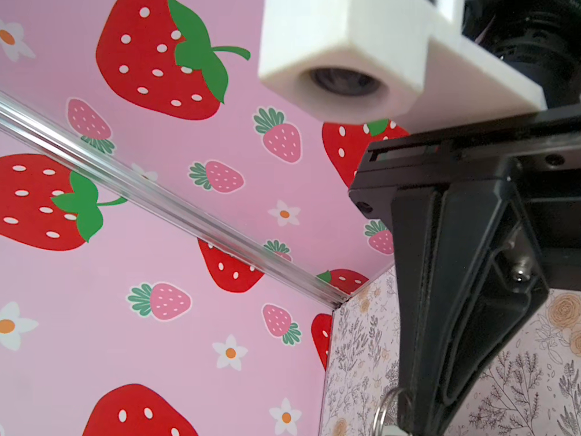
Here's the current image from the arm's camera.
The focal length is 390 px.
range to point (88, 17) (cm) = 62.4
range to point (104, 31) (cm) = 63.1
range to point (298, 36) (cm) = 8.8
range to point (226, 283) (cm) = 78.7
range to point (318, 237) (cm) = 79.2
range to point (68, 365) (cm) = 58.6
